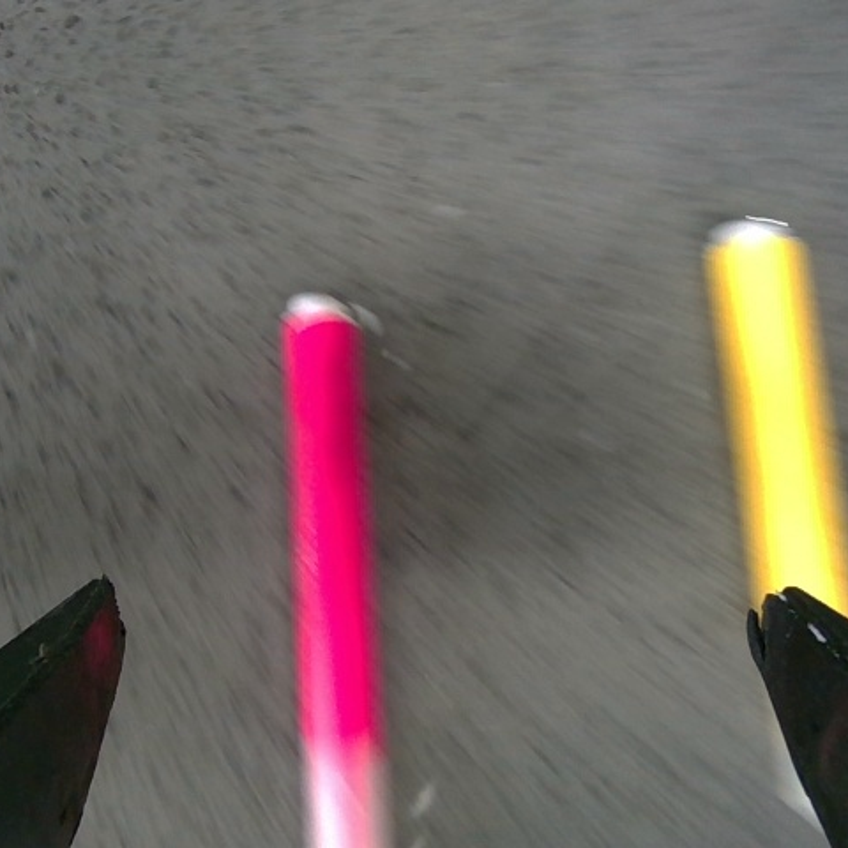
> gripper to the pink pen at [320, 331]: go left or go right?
left
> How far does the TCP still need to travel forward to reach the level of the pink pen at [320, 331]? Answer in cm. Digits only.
8.4
